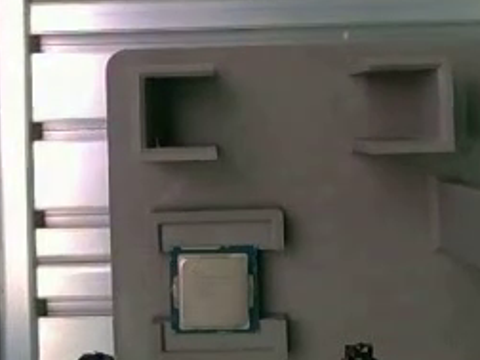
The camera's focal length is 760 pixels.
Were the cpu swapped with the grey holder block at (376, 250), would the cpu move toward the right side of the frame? yes
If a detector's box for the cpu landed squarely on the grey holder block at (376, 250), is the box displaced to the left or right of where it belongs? right
